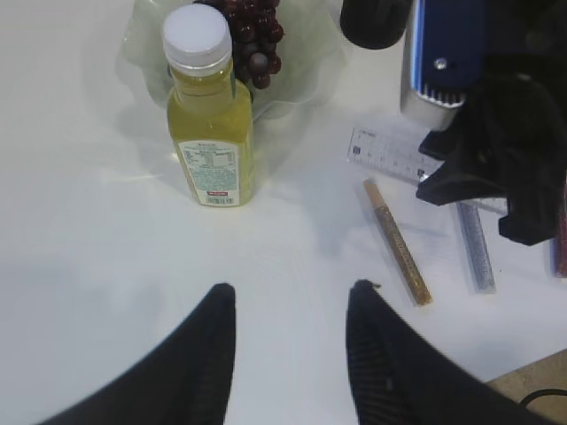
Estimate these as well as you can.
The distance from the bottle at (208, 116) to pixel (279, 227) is 0.155m.
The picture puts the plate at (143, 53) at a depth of 0.446m.
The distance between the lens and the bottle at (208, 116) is 0.300m.
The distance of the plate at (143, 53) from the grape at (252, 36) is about 0.122m.
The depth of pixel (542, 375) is 0.383m.
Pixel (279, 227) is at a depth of 0.421m.
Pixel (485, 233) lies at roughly 0.428m from the camera.
